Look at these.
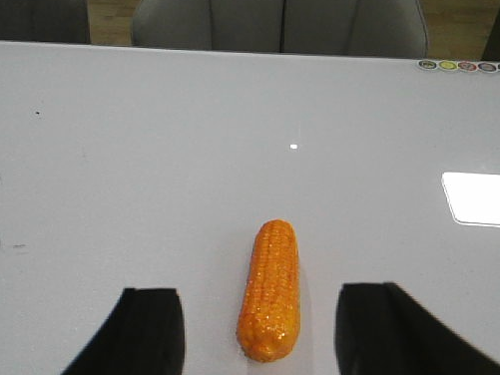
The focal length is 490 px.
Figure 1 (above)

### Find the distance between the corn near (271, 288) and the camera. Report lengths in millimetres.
368

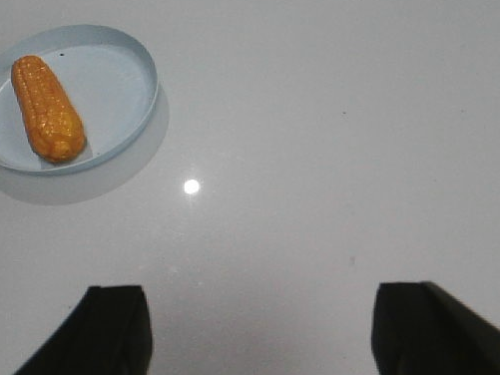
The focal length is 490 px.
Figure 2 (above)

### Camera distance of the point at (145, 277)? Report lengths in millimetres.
389

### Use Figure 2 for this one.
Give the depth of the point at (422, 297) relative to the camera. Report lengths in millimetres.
102

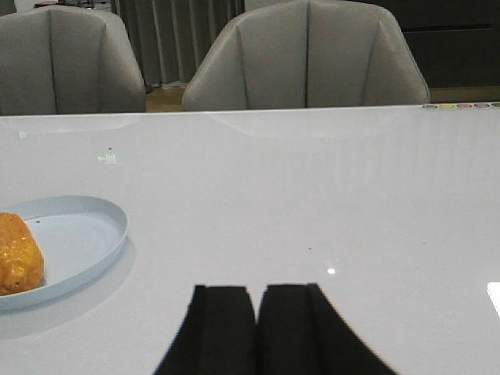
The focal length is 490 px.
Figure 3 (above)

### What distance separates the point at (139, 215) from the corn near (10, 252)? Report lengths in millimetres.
157

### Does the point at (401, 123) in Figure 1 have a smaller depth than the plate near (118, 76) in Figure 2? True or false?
false

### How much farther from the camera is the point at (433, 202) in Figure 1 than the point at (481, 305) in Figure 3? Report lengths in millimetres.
118

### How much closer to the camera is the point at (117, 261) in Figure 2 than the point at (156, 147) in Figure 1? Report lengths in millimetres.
168

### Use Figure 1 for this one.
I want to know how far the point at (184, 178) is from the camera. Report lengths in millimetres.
524

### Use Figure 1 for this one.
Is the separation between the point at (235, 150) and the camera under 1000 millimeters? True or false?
true

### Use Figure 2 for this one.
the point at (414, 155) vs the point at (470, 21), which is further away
point at (470, 21)

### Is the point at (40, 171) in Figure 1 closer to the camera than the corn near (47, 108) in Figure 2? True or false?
false

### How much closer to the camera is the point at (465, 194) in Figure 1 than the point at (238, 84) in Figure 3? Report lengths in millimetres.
486

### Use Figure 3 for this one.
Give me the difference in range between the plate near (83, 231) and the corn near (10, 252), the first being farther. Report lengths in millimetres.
109

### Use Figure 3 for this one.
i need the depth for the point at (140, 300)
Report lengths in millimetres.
415

